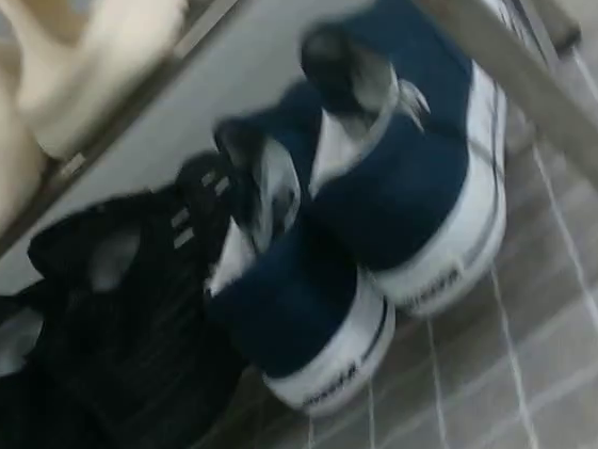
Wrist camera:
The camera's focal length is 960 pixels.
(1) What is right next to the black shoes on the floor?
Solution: A pair of dark blue shoes.
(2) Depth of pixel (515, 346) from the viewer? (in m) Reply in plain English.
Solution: I'd say 0.494 meters.
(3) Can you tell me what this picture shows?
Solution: It is a blurry, tilted view of dark blue shoes with white soles beside black shoes on a tiled floor, with cream-coloured items on a rack above.
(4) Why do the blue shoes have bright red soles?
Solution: Their soles are white, not red.
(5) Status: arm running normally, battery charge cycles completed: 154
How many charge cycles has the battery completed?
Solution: The battery has completed 154 charge cycles.
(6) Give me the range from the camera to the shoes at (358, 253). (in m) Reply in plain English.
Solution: About 0.428 meters from the camera.
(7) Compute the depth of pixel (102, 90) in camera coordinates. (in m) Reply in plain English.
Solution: The camera is 0.445 meters from pixel (102, 90).
